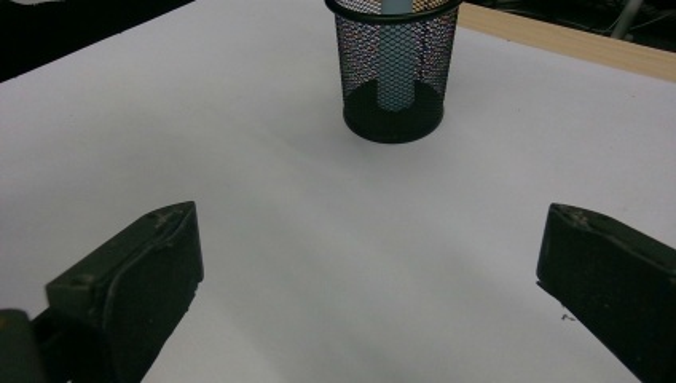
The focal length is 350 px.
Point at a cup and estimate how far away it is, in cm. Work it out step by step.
Pixel: (431, 72)
Edges: (340, 71), (448, 71)
Apparent size = 448 - 340 = 108 px
Physical size ≈ 7.5 cm
Distance = focal length · physical size / apparent size = 350 · 7.5 / 108 = 24.3 cm
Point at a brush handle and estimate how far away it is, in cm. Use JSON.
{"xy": [394, 72], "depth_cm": 22.2}
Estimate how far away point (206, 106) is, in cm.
32.5
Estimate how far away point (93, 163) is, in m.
0.288
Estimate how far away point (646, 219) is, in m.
0.205
